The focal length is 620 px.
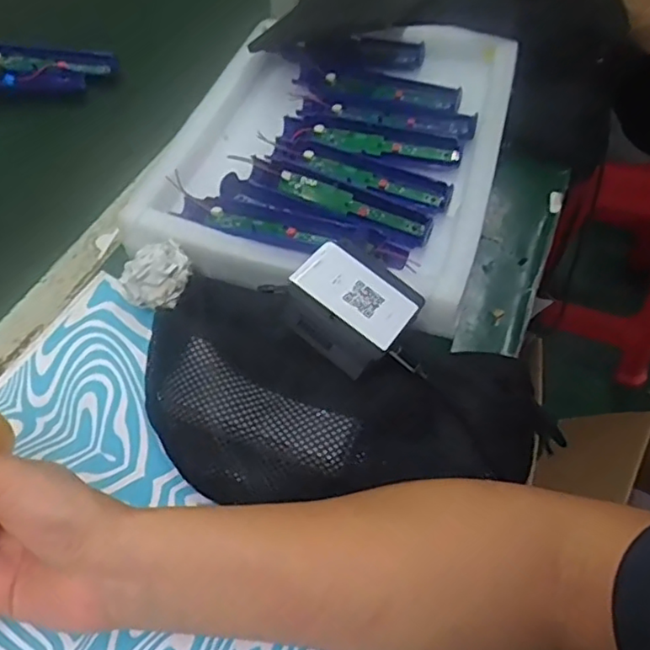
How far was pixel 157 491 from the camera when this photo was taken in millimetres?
411

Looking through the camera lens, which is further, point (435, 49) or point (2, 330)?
point (435, 49)

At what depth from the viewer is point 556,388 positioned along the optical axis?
56.78 inches

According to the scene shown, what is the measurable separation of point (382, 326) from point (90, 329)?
0.237 metres

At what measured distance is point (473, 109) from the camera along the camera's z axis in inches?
22.91

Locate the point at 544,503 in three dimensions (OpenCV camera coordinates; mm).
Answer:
(117, 96, 329)

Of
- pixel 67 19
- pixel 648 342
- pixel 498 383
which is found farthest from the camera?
pixel 648 342

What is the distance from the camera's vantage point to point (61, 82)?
684mm

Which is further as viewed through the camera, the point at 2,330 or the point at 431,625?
the point at 2,330

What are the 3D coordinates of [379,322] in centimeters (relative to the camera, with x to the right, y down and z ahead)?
(3.6, -0.1, 40.4)

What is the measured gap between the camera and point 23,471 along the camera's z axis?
0.317 meters

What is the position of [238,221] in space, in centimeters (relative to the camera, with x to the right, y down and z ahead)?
(-7.2, -8.6, 51.1)

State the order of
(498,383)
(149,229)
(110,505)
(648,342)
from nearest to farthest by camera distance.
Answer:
(110,505) < (498,383) < (149,229) < (648,342)

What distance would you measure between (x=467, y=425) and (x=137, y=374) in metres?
0.244

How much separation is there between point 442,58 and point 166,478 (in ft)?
1.576

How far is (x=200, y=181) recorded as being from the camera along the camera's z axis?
529 mm

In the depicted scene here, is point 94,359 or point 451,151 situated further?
point 451,151

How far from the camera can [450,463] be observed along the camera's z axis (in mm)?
414

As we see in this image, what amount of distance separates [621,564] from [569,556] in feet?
0.079

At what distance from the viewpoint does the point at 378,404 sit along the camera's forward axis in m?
0.419

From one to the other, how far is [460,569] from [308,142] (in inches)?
15.62

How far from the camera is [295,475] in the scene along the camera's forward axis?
16.29 inches

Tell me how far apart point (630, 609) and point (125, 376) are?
0.354 m
